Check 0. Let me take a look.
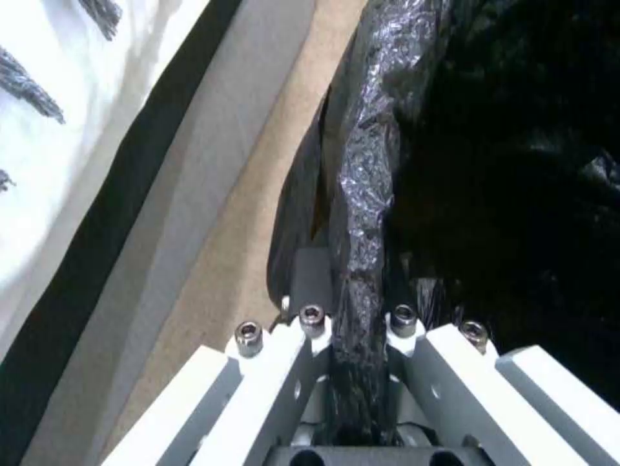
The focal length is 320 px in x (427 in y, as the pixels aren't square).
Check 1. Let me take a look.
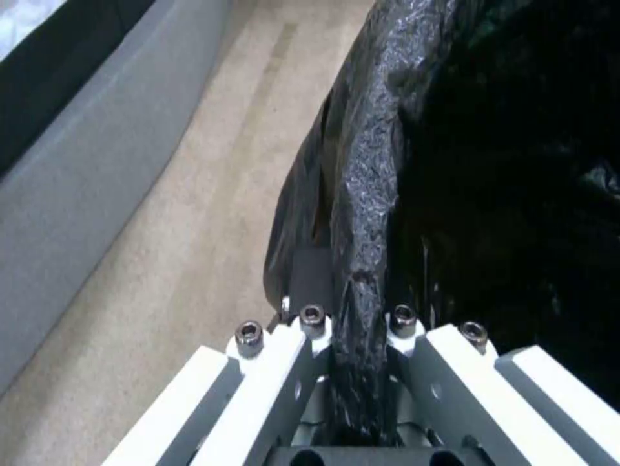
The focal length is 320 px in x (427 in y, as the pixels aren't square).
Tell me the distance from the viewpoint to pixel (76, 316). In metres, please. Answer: approx. 0.497 m
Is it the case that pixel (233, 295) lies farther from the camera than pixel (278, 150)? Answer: no
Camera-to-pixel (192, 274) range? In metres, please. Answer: approx. 0.526 m
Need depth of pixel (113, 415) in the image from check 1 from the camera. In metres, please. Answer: approx. 0.420 m
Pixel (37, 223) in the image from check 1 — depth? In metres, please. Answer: approx. 0.429 m
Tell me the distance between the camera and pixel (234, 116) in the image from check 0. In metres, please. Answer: approx. 0.575 m
